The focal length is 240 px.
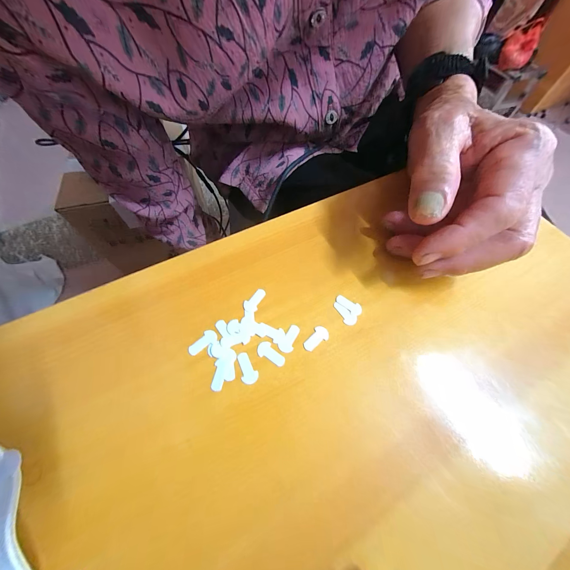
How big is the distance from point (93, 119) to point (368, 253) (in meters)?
0.24

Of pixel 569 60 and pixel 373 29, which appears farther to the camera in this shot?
pixel 569 60

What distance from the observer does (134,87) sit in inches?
6.57

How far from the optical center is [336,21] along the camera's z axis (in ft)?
0.68

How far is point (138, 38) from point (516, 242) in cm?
25.4

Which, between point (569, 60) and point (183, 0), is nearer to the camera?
point (183, 0)

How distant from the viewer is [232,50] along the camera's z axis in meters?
0.17

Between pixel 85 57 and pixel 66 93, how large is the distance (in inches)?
1.44

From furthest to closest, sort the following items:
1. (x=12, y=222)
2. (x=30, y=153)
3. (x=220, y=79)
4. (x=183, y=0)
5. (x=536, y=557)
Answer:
(x=30, y=153)
(x=12, y=222)
(x=220, y=79)
(x=183, y=0)
(x=536, y=557)

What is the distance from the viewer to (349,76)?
240 mm

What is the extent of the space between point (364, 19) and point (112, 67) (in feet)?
0.70

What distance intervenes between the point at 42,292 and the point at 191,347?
76.0cm

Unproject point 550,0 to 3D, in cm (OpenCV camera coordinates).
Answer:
(113.4, -121.5, 104.1)

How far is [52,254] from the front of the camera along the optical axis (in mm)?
741

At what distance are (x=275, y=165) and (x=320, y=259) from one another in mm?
176

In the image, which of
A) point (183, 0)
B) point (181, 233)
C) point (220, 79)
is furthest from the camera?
point (181, 233)

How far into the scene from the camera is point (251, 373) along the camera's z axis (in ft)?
0.43

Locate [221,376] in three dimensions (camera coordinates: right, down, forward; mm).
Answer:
(-33, 48, 129)

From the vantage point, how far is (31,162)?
1027mm

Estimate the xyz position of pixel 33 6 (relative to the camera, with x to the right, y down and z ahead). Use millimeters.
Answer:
(-123, -136, 119)

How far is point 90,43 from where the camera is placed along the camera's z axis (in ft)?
0.46

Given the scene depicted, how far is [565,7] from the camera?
1.03 metres

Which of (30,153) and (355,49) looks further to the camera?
(30,153)
